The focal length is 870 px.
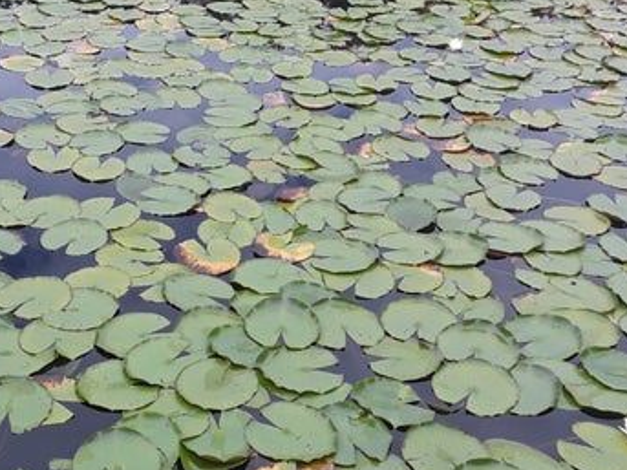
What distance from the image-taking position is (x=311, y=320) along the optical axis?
97.7 inches

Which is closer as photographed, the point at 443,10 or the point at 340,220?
the point at 340,220

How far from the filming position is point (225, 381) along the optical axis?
2.25 m

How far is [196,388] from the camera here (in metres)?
2.20

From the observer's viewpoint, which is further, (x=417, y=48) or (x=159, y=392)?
(x=417, y=48)

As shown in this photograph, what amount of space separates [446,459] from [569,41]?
3.27 meters

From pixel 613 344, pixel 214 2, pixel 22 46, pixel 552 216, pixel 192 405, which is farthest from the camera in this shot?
pixel 214 2

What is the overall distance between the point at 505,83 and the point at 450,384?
224 cm

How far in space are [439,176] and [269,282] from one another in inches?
39.1

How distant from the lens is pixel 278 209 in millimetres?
3004

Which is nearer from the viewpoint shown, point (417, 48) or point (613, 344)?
point (613, 344)

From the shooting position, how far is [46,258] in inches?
104

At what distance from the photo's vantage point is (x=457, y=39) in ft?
15.3

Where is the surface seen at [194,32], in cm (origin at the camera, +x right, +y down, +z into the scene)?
(-61, -105, 445)

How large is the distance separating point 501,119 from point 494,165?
17.9 inches

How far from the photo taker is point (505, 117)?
3886 millimetres

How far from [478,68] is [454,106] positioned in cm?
54

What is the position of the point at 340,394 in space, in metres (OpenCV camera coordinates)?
(0.07, 0.41, 2.28)

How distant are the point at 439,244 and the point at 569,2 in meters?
3.11

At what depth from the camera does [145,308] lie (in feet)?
8.15

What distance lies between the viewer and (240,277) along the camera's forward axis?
263 centimetres

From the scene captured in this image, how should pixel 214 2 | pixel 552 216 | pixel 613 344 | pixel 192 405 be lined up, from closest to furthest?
pixel 192 405 < pixel 613 344 < pixel 552 216 < pixel 214 2

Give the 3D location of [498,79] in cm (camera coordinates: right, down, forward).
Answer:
(86, -73, 426)
